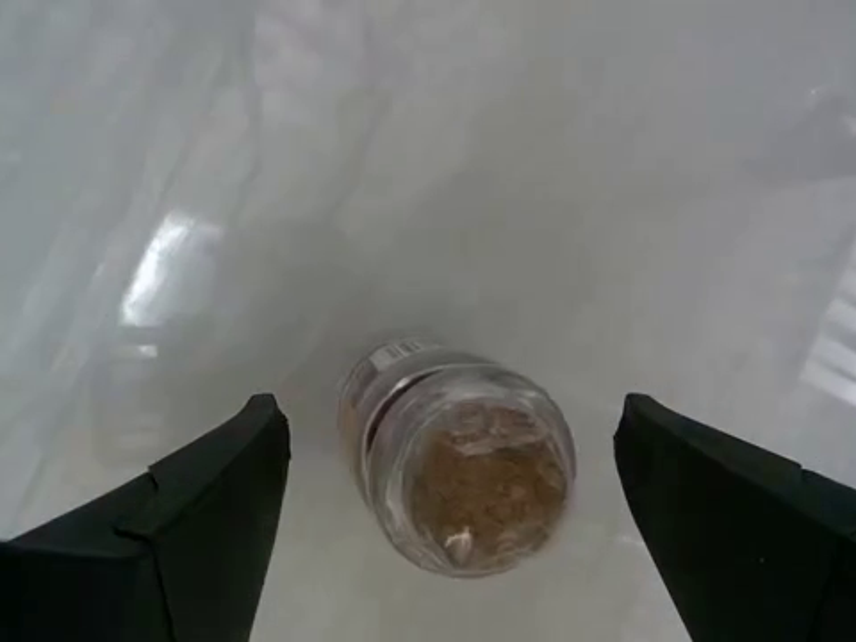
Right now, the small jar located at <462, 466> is 17 mm from the gripper tips.
